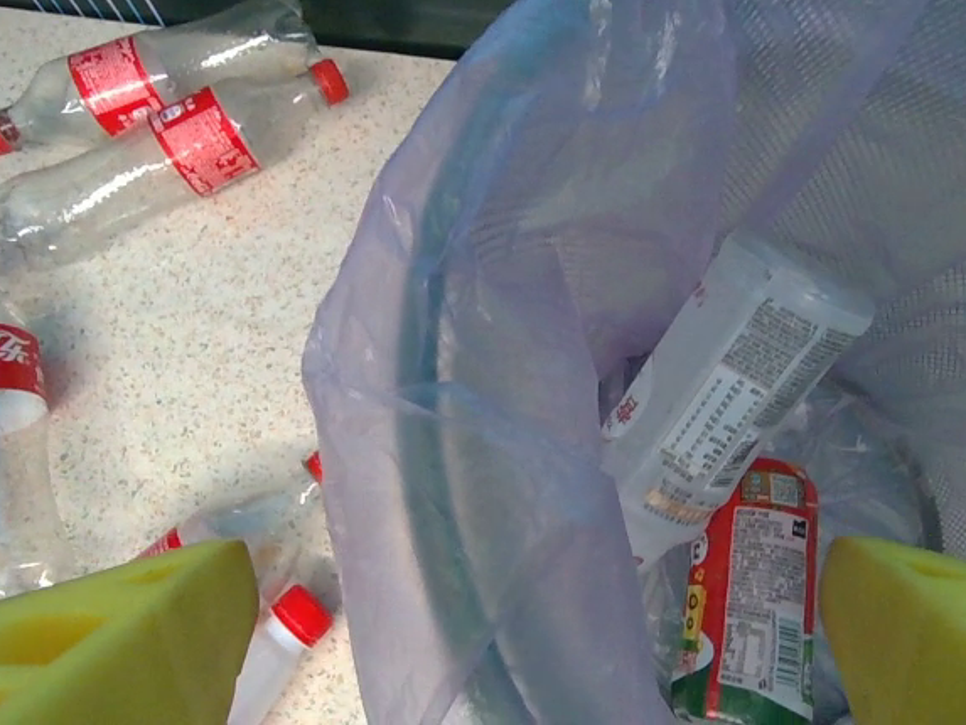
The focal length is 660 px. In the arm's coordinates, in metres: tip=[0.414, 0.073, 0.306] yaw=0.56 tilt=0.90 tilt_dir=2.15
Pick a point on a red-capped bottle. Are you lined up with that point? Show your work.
Red-capped bottle: at (289, 624)
Spot straight below the gripper: (538, 580)
Error right in the image ≈ -0.131 m
Error up in the image ≈ -0.004 m
Image right, in the arm's axes = (cos(yaw), sin(yaw)) = (cos(0.56), sin(0.56)) = (0.847, 0.531)
Image up, in the arm's axes = (-sin(yaw), cos(yaw)) = (-0.531, 0.847)
Move = error right × image right + error up × image up = -0.131 × (0.847, 0.531) + (-0.004) × (-0.531, 0.847) = (-0.109, -0.073) m
New position = tip + move = (0.414, 0.073) + (-0.109, -0.073) = (0.305, 0.000) m
Length of the move = √((-0.109)² + (-0.073)²) = 0.131 m
Lined up (within 0.02 m)? 0.131 ≥ 0.02, so no
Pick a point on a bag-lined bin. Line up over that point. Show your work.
Bag-lined bin: at (491, 338)
Spot straight below the gripper: (538, 580)
Error right in the image ≈ -0.008 m
Error up in the image ≈ 0.044 m
Image right, in the arm's axes = (cos(yaw), sin(yaw)) = (cos(0.56), sin(0.56)) = (0.847, 0.531)
Image up, in the arm's axes = (-sin(yaw), cos(yaw)) = (-0.531, 0.847)
Move = error right × image right + error up × image up = -0.008 × (0.847, 0.531) + 0.044 × (-0.531, 0.847) = (-0.030, 0.033) m
New position = tip + move = (0.414, 0.073) + (-0.030, 0.033) = (0.384, 0.106) m
Length of the move = √((-0.030)² + 0.033²) = 0.045 m
Lined up to begin with (within 0.02 m)? 0.045 ≥ 0.02, so no
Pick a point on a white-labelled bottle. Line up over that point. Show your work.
White-labelled bottle: at (735, 371)
Spot straight below the gripper: (538, 580)
Error right in the image ≈ 0.079 m
Error up in the image ≈ 0.089 m
Image right, in the arm's axes = (cos(yaw), sin(yaw)) = (cos(0.56), sin(0.56)) = (0.847, 0.531)
Image up, in the arm's axes = (-sin(yaw), cos(yaw)) = (-0.531, 0.847)
Move = error right × image right + error up × image up = 0.079 × (0.847, 0.531) + 0.089 × (-0.531, 0.847) = (0.020, 0.117) m
New position = tip + move = (0.414, 0.073) + (0.020, 0.117) = (0.434, 0.190) m
Length of the move = √(0.020² + 0.117²) = 0.119 m
Lined up to begin with (within 0.02 m)? 0.119 ≥ 0.02, so no
